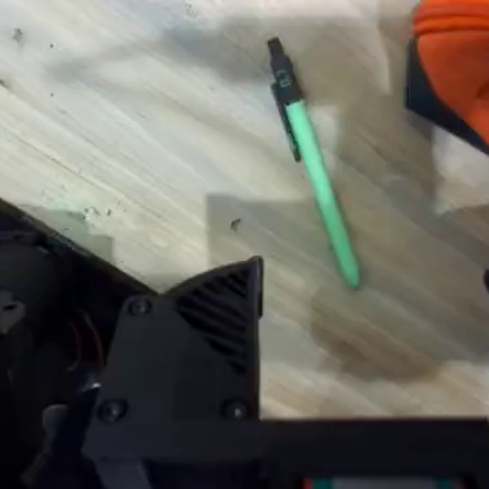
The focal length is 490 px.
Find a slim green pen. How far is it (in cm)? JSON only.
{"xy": [318, 184], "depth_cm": 27.9}
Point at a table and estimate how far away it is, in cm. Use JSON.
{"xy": [78, 122], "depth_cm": 27.9}
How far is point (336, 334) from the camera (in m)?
0.32
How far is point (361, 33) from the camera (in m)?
0.26
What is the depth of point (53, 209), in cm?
29.5
